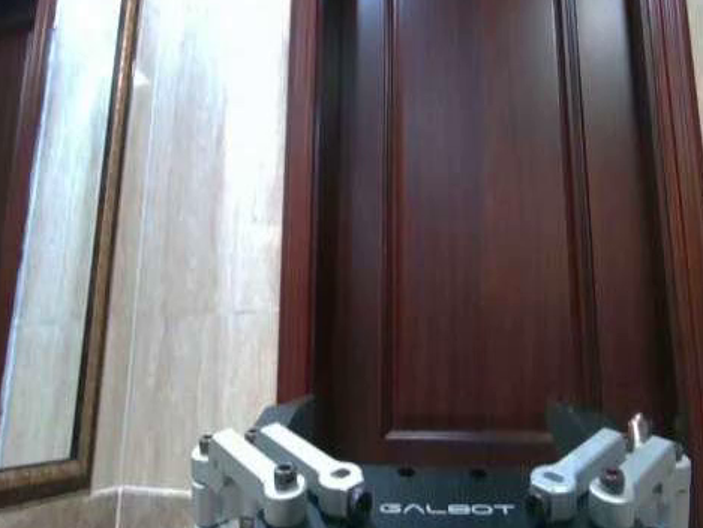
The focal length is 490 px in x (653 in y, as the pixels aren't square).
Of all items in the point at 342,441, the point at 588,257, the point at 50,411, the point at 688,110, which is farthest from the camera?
the point at 50,411

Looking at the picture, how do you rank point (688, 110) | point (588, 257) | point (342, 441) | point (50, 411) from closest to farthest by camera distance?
point (688, 110), point (588, 257), point (342, 441), point (50, 411)

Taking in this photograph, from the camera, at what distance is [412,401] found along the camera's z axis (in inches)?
41.89

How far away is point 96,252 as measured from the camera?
1.078 m

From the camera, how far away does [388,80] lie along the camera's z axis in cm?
120.2

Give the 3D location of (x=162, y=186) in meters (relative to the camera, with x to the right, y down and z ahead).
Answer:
(-0.442, -0.138, 1.212)

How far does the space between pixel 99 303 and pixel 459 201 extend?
77.9cm

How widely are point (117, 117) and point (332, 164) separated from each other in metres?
0.468

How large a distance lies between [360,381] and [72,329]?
66.6 cm

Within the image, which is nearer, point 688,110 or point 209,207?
point 688,110

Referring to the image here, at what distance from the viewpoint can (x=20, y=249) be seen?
4.264 feet

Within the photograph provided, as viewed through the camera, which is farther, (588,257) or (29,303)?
(29,303)

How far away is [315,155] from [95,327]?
1.711 feet

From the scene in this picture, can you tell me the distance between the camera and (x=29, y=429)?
1.203 meters

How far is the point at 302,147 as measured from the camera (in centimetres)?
109.2

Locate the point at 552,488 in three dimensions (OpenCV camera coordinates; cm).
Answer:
(5.4, 4.5, 12.7)

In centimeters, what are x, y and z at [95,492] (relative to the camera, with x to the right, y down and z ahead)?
(-51.1, 34.5, 105.2)

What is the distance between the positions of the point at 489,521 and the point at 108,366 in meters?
1.149

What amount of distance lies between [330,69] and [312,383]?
0.553 metres

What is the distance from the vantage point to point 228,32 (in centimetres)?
122.2

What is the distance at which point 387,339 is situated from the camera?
1.099 m

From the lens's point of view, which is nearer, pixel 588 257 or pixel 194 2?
pixel 588 257

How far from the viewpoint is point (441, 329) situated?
1065mm
